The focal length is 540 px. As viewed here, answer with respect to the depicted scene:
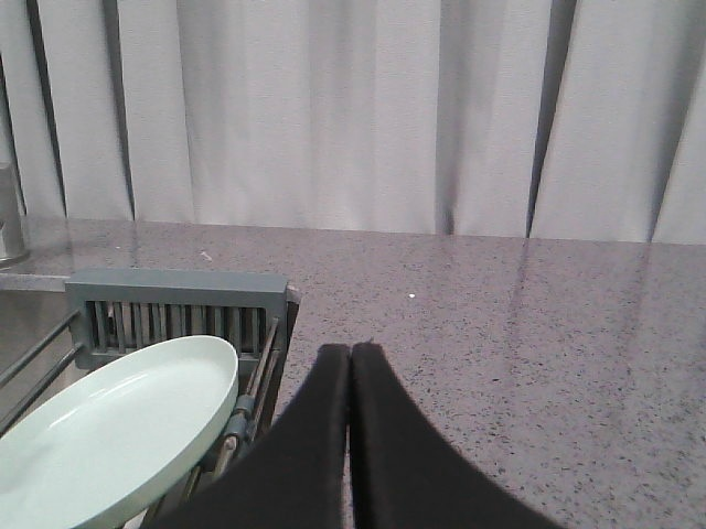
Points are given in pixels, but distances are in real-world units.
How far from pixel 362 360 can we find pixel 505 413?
0.261m

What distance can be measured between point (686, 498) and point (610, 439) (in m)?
0.048

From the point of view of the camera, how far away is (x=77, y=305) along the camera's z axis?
471 millimetres

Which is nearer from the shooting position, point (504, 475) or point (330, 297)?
point (504, 475)

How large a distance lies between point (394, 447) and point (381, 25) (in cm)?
55.5

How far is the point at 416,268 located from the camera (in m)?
0.559

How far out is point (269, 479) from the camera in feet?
0.221

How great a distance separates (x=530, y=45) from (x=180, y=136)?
1.270ft

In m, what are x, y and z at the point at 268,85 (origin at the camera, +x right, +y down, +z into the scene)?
(-0.094, -0.179, 0.599)

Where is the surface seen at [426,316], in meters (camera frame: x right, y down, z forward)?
(0.060, 0.058, 0.453)

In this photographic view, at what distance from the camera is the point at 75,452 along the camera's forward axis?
1.175 feet

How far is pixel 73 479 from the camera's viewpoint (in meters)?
0.333

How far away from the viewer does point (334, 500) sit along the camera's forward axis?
0.206ft

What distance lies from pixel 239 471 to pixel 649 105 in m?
0.632

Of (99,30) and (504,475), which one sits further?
(99,30)

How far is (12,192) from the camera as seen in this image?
0.504m

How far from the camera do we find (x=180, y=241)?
24.47 inches

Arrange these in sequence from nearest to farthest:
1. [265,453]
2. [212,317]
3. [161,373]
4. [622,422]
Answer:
[265,453]
[622,422]
[161,373]
[212,317]

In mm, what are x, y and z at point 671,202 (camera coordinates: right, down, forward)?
(354, -51, 614)

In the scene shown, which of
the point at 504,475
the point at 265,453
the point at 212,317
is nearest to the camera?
the point at 265,453

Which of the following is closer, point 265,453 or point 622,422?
point 265,453

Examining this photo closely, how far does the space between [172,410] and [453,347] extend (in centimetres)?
20.5

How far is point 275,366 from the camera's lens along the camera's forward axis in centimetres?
42.8
